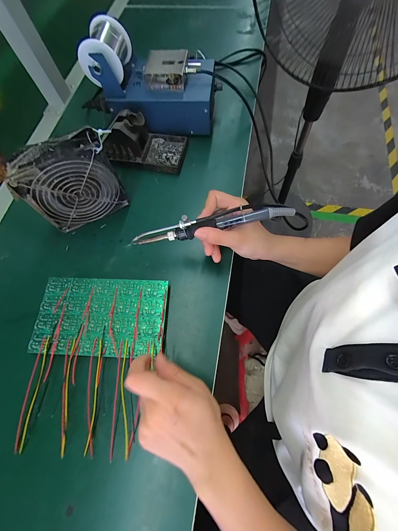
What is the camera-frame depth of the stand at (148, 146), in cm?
40.4
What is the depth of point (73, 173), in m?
0.317
